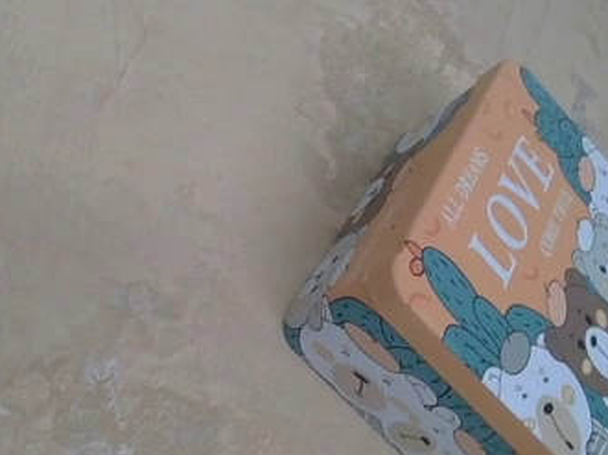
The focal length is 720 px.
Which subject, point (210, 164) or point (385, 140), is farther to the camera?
point (385, 140)

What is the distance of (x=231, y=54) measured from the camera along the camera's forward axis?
365 mm

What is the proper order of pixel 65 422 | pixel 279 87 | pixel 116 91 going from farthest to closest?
pixel 279 87 > pixel 116 91 > pixel 65 422

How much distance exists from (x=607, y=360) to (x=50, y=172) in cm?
24.7

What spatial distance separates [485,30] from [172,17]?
0.25 meters

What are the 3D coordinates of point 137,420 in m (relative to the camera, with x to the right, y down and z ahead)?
(-0.062, 0.072, 0.260)

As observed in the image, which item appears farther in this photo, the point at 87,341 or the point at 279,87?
the point at 279,87

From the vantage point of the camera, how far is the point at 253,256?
1.061 feet

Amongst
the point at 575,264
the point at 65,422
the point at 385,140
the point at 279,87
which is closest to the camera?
the point at 65,422

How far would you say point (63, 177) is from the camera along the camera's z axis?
0.922ft

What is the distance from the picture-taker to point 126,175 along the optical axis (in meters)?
0.30

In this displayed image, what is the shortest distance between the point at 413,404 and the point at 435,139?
0.13 metres

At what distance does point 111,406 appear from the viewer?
25.6cm

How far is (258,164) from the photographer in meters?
0.35

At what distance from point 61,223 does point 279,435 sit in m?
0.12

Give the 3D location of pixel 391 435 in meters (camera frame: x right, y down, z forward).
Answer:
(0.039, 0.093, 0.323)

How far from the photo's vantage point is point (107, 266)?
0.910 ft

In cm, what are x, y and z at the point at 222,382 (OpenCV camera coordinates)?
(-3.3, 6.3, 28.8)

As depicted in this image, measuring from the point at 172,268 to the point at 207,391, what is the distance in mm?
53

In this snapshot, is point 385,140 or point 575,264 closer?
point 575,264

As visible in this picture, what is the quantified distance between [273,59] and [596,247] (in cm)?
18.1

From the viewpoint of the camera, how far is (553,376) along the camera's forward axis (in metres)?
0.30

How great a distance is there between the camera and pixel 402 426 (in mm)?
314
